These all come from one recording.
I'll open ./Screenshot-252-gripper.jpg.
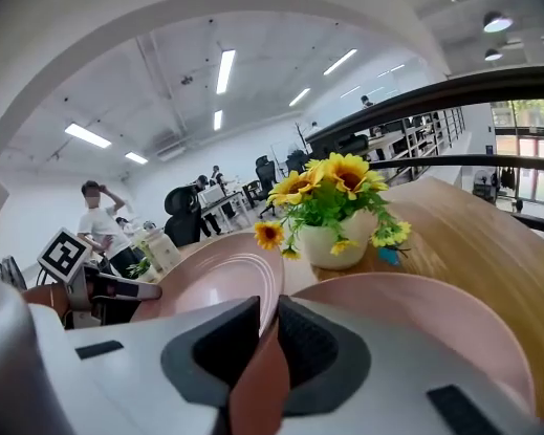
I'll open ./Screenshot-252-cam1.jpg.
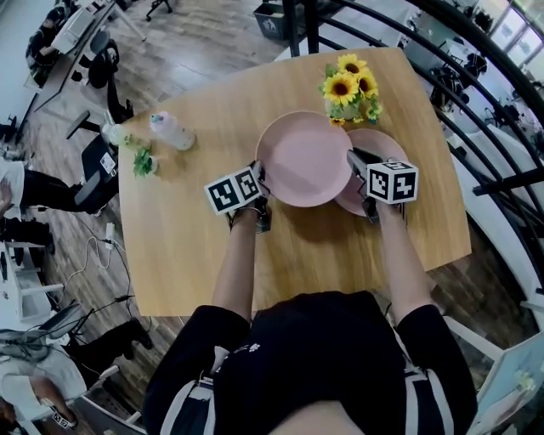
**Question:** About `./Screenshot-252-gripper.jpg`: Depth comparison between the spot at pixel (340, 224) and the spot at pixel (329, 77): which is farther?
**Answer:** the spot at pixel (329, 77)

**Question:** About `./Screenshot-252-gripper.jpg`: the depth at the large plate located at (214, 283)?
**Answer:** 0.7 ft

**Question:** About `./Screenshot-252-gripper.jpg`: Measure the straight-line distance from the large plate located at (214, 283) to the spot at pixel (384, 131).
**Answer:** 9.2 ft

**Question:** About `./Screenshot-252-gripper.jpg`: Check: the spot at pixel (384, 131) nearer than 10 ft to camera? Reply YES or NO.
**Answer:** YES

